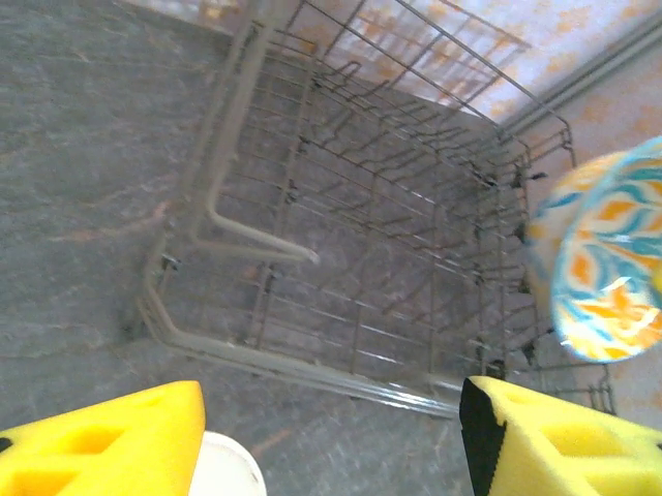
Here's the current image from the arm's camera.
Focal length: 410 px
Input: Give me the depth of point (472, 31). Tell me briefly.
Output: In camera coordinates, point (472, 31) has a depth of 617 mm.
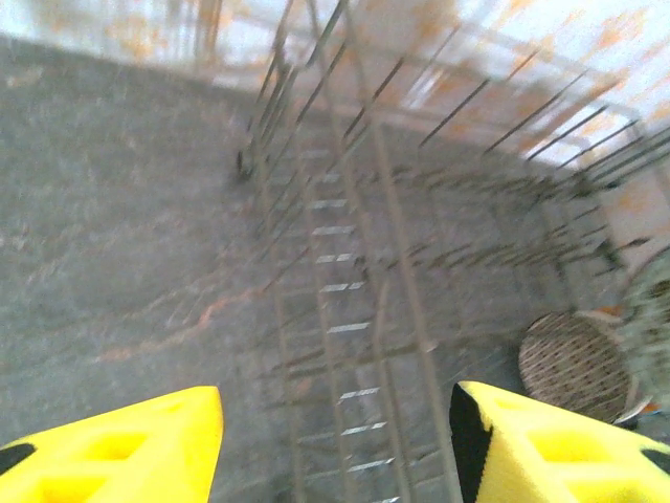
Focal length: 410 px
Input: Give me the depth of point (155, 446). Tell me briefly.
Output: In camera coordinates, point (155, 446) has a depth of 66 mm.
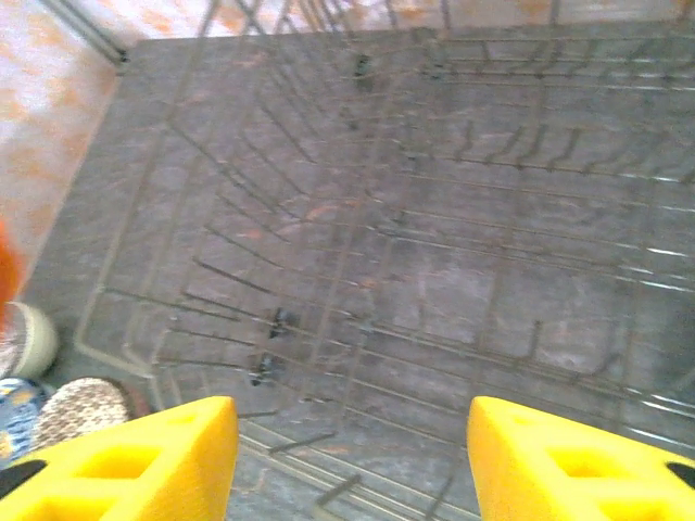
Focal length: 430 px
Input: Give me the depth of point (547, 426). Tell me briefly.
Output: In camera coordinates, point (547, 426) has a depth of 76 mm.
